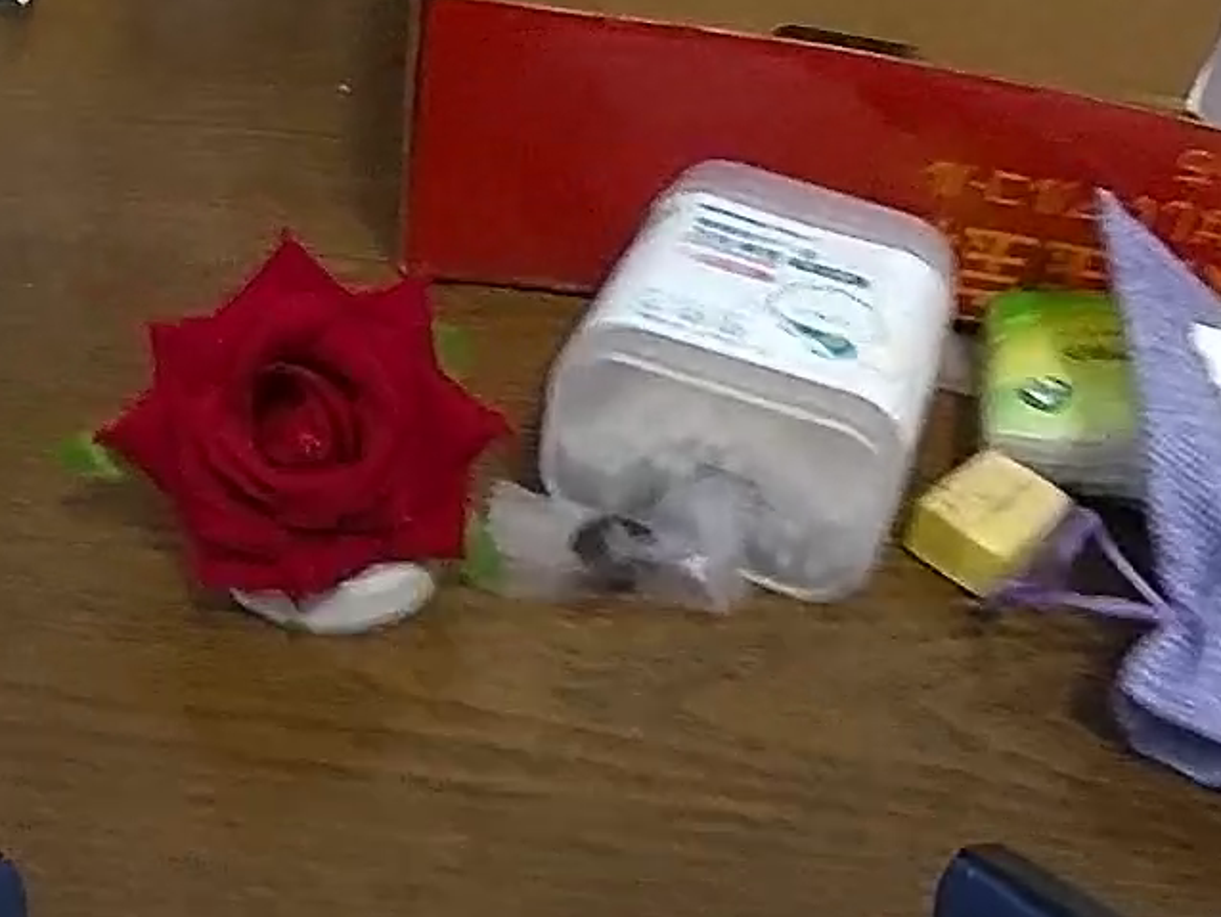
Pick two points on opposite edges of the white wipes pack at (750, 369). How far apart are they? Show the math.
True size ~ 6.2 cm
Edges: (589, 313), (921, 430)
Size in pixels = sqrt((921 - 589)**2 + (430 - 313)**2) = 352 px
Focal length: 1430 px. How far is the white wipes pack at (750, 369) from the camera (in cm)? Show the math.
Distance from the camera = focal length * true size / size in pixels = 1430 * 6.2 / 352 = 25.2 cm
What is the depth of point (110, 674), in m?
0.225
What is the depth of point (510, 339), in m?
0.319
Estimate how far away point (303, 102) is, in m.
0.418
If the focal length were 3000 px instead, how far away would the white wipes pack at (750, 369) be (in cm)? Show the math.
Distance from the camera = focal length * true size / size in pixels = 3000 * 6.2 / 352 = 52.8 cm
